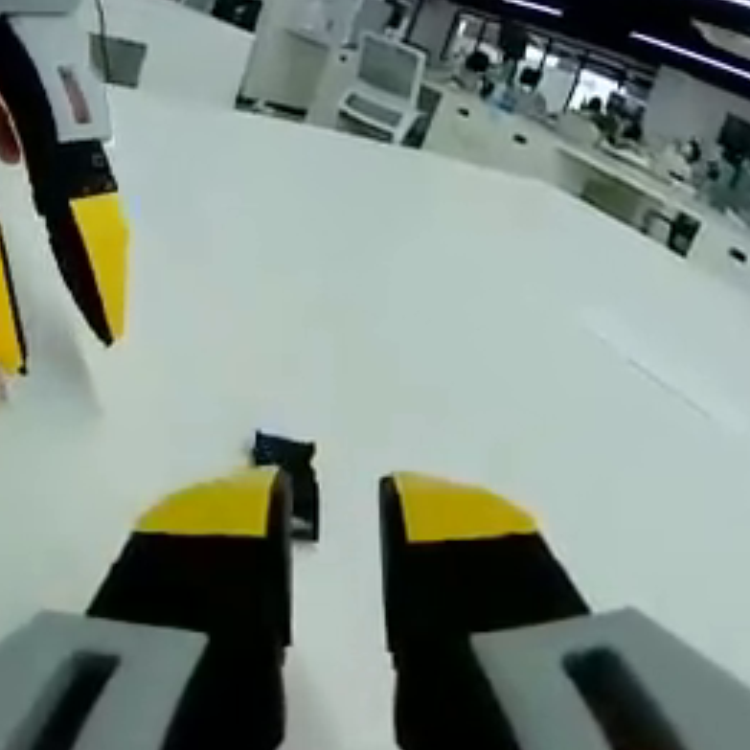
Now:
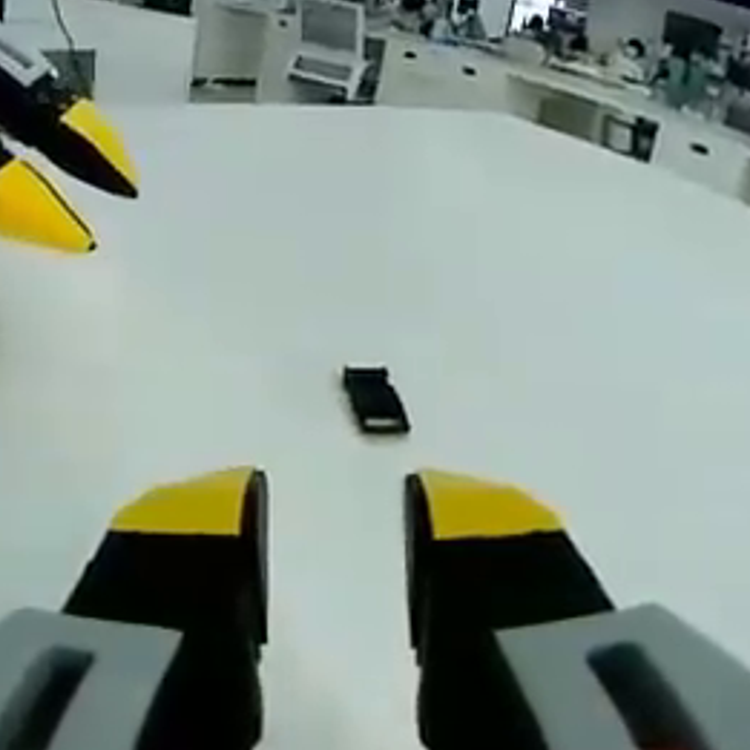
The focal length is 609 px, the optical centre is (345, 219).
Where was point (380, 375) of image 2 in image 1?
[305, 452]
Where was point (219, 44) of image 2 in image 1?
[277, 68]
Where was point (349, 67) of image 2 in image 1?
[400, 113]
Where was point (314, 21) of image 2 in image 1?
[374, 61]
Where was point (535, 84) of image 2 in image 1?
[584, 163]
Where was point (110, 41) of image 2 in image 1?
[165, 39]
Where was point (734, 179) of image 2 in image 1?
out of view
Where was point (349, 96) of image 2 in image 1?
[394, 141]
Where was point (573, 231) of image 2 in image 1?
[596, 315]
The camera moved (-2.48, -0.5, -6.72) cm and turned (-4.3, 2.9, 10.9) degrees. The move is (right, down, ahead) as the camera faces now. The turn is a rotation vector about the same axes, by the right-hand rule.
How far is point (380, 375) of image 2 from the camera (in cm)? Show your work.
In image 1: (305, 452)
Lens distortion: too large to triangulate
Depth by eye ≈ 27.2 cm
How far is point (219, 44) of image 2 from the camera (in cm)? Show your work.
In image 1: (277, 68)
Lens distortion: too large to triangulate
Depth by eye ≈ 460.5 cm
